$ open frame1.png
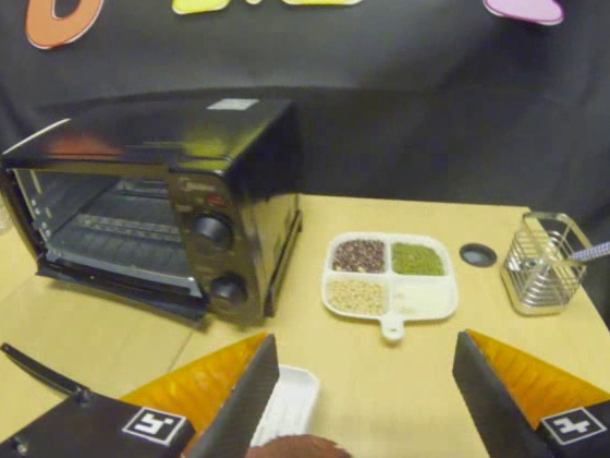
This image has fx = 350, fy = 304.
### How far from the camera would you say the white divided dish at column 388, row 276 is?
40.2 cm

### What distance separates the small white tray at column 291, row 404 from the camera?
26.7 cm

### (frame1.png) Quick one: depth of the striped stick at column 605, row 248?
27.0 cm

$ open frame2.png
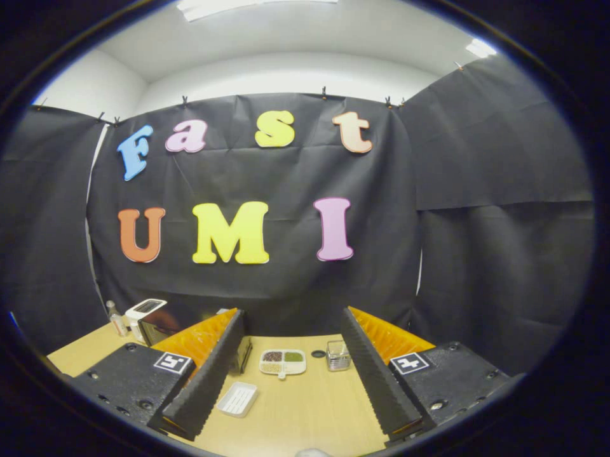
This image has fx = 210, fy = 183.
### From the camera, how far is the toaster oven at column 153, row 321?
46.5 cm

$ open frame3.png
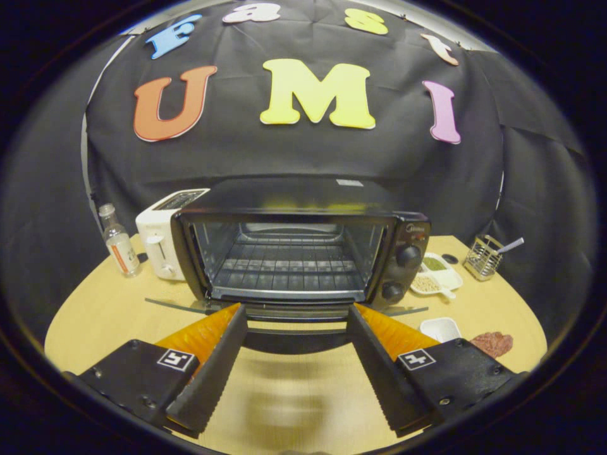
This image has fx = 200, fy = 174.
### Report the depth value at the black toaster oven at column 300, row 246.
45.2 cm

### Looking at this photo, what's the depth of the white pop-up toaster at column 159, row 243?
30.5 cm

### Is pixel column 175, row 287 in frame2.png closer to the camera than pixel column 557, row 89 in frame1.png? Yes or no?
no

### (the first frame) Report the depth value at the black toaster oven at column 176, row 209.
27.7 cm

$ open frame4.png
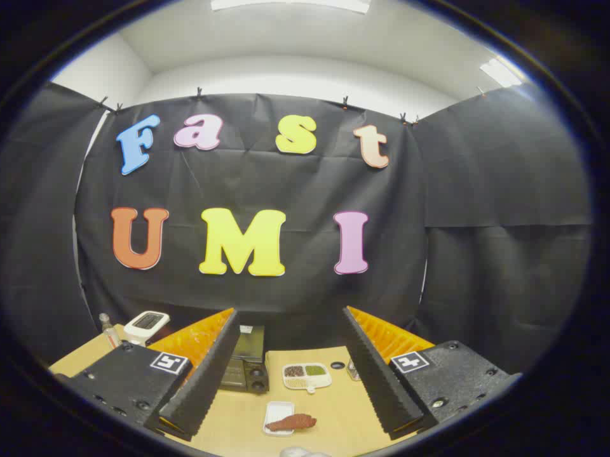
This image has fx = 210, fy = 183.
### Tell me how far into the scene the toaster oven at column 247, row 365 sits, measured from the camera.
37.7 cm

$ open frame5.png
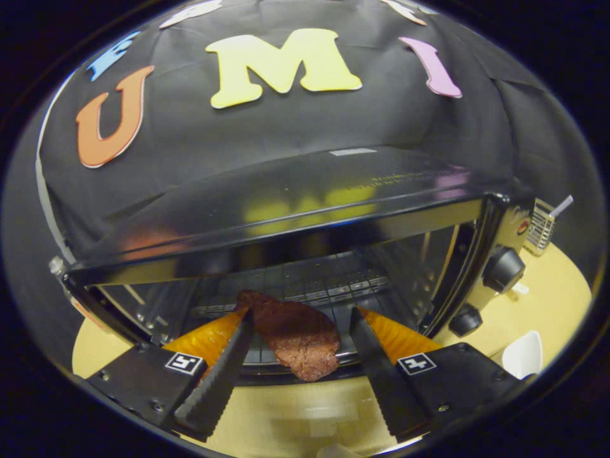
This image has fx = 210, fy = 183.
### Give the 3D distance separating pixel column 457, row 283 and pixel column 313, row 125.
44.3 cm

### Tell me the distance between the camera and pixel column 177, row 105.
32.1 cm

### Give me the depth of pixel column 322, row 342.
13.3 cm

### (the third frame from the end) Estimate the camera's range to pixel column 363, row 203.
27.6 cm

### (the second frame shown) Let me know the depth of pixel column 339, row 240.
88.3 cm

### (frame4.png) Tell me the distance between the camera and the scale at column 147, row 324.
49.3 cm

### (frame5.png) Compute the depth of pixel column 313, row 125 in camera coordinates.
40.8 cm

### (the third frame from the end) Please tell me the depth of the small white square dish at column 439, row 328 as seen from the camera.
22.9 cm

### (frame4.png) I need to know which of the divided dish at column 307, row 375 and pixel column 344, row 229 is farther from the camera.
pixel column 344, row 229

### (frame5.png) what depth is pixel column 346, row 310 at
20.3 cm

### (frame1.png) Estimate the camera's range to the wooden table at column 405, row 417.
25.4 cm

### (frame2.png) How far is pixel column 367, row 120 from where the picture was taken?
93.2 cm

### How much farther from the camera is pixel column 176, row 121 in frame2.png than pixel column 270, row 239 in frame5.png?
76.2 cm

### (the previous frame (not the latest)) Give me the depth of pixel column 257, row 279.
79.7 cm

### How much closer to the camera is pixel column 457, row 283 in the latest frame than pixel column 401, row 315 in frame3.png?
20.2 cm

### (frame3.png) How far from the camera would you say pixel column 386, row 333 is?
9.7 cm

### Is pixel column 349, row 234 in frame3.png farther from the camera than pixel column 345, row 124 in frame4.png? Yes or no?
no

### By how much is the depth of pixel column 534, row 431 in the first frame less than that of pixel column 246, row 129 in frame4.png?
76.6 cm

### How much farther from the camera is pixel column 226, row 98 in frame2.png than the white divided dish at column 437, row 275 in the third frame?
46.9 cm

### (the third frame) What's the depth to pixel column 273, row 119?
52.2 cm

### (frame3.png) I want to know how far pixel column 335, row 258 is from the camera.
41.3 cm

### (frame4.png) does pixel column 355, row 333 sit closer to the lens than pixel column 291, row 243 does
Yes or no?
yes

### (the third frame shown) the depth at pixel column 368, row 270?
30.2 cm

